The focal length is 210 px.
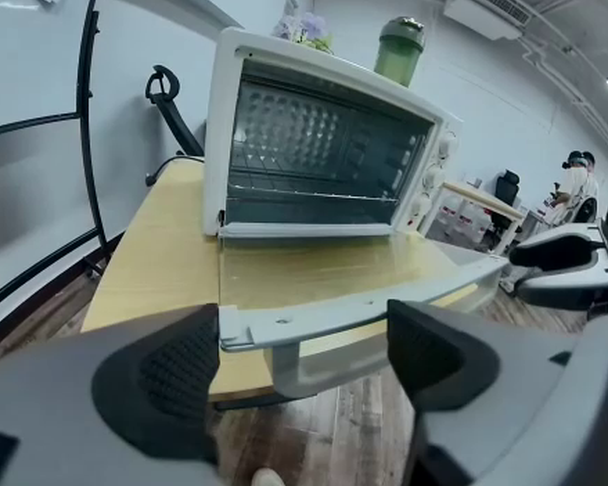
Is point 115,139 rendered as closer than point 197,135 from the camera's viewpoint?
Yes

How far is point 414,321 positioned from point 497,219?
12.982 ft

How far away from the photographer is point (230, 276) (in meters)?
0.263

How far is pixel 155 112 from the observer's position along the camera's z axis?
93.5cm

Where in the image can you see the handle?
(323, 369)

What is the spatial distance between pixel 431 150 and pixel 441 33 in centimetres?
356.5

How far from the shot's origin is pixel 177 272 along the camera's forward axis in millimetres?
243

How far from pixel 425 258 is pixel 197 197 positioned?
0.485m

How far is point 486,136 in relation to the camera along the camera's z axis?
2370 mm

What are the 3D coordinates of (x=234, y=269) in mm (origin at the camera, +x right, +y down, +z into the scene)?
(-91, 37, 273)

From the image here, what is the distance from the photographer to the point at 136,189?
1052mm

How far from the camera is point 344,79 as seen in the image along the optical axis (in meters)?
0.197

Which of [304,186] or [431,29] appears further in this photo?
[431,29]

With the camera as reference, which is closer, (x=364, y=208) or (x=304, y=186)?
(x=364, y=208)

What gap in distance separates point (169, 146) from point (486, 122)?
4.108m

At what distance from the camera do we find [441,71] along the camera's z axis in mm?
2042

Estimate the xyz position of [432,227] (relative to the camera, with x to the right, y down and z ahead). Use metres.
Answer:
(1.800, -0.160, 2.663)

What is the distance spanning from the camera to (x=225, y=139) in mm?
205
